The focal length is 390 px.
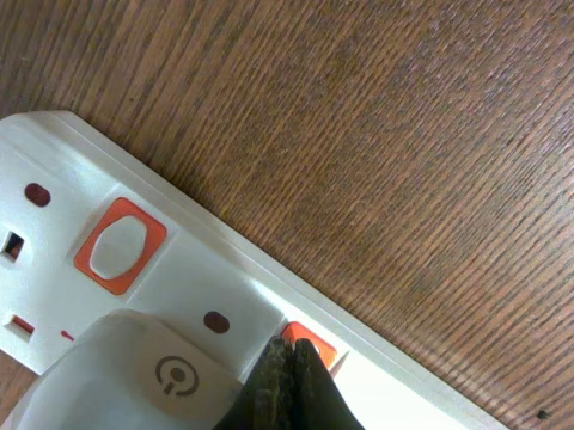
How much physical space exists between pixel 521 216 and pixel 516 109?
0.029 m

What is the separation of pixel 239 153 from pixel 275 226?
0.078ft

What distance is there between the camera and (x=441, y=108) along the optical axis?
0.327 ft

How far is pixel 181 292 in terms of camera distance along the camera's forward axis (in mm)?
99

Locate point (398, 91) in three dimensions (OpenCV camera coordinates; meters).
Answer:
(0.029, -0.032, 0.101)

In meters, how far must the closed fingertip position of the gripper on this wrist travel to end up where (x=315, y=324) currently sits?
0.010

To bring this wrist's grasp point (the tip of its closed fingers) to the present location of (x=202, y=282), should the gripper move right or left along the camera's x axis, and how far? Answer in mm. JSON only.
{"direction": "left", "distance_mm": 23}

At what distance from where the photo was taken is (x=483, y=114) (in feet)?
0.323

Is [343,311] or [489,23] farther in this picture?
[343,311]

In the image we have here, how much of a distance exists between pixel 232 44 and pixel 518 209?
0.089 m

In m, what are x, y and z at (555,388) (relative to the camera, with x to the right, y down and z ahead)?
(0.082, 0.053, 0.117)

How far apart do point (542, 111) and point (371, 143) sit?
43 millimetres

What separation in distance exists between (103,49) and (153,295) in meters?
0.071

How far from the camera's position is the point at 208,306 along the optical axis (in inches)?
3.91

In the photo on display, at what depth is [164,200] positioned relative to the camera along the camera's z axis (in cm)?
10.3

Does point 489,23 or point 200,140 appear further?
point 200,140

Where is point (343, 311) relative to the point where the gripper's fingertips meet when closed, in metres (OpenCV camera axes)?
(0.015, -0.006, 0.020)

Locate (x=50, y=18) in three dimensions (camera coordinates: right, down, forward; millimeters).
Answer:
(-67, -56, 110)

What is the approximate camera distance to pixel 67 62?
0.113 meters

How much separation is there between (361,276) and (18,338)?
100mm

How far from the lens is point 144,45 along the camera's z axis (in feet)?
0.355

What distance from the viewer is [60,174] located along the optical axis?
0.314 feet

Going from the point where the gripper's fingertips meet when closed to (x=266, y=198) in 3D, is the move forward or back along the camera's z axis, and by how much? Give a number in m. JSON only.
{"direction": "forward", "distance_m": 0.020}

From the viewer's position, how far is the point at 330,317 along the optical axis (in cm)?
10.7
